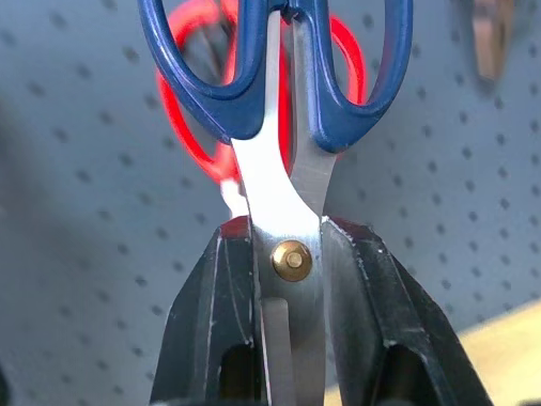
Give me the range from the camera to point [284, 237].
(A) 31.5 cm
(B) 55.5 cm
(C) 10.2 cm
(D) 17.9 cm

C

In this image, which is closer: the steel scissors at [272, 178] or point [490, 310]?
(A) point [490, 310]
(B) the steel scissors at [272, 178]

B

Which is closer: point [230, 328], point [14, 282]?
(A) point [14, 282]
(B) point [230, 328]

B

Looking at this photo, what's the depth of point [252, 264]?
(A) 4.0 cm
(B) 7.7 cm
(C) 1.1 cm
(D) 2.0 cm

B

Which one is closer to the lens, point [404, 141] or point [245, 149], in this image?
(A) point [404, 141]
(B) point [245, 149]

B

